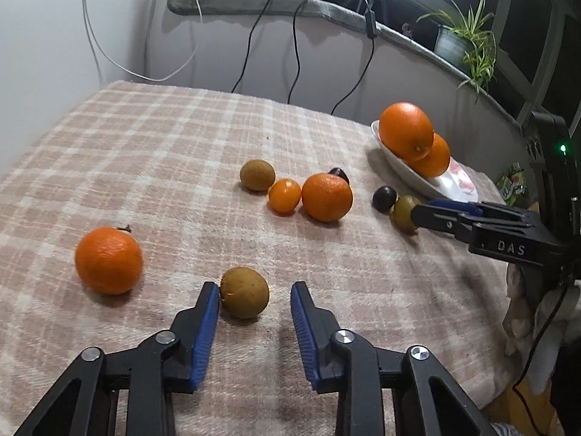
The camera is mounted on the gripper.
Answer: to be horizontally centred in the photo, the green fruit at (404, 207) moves left.
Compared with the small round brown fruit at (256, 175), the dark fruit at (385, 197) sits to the right in the photo.
